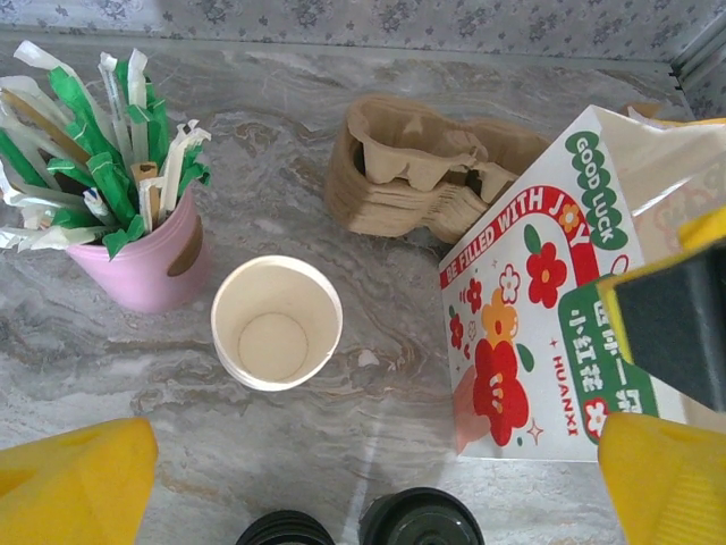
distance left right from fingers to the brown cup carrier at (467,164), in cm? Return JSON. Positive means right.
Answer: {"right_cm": 7.9}
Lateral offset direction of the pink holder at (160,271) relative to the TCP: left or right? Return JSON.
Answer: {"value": "left"}
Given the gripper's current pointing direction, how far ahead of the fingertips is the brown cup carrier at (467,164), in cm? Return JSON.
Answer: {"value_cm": 31.0}
